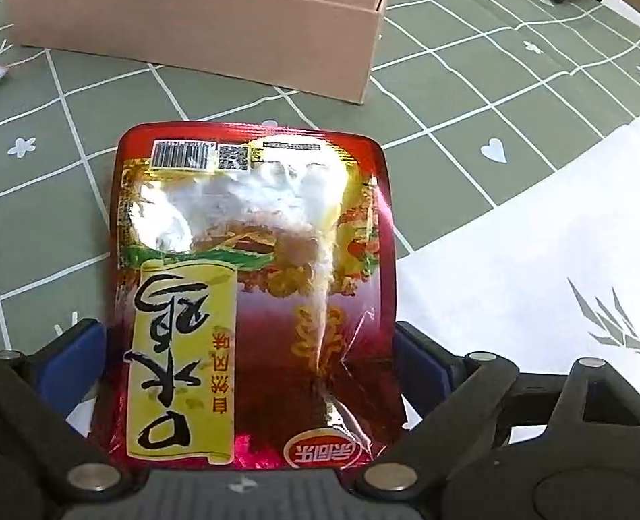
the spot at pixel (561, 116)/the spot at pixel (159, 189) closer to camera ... the spot at pixel (159, 189)
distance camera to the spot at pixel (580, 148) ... 23 centimetres
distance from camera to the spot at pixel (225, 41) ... 21 centimetres
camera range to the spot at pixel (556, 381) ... 9 centimetres
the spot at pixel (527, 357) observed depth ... 16 centimetres
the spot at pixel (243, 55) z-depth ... 21 centimetres
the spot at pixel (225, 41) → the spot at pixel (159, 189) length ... 10 centimetres
